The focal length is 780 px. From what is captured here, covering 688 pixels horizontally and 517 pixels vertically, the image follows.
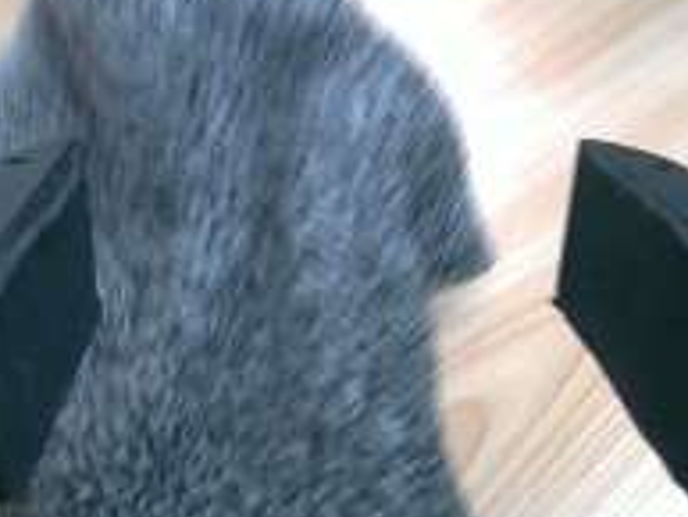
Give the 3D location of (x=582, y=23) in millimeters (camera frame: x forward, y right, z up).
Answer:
(228, 69, 69)

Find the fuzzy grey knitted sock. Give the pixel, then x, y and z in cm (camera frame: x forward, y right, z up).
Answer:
(276, 311), at (14.6, -1.3, -1.0)

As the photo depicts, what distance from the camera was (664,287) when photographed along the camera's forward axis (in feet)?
0.284

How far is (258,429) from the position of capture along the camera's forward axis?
0.138 metres

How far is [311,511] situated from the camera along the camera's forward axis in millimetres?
133

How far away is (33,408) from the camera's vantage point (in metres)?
0.080

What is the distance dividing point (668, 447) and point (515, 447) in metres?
0.086

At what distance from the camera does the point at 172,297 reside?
145 millimetres

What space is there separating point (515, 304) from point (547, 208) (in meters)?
0.029

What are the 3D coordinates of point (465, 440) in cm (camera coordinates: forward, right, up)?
(16.9, 2.5, -3.8)

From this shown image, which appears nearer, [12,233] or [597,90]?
[12,233]

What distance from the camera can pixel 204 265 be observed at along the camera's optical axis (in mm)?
147

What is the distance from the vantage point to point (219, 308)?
0.478ft

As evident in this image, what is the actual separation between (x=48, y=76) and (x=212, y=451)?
7.8 cm

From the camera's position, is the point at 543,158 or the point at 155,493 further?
the point at 543,158

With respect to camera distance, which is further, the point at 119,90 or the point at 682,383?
the point at 119,90

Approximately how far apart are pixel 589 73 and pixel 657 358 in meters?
0.151

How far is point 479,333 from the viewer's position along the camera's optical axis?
179mm
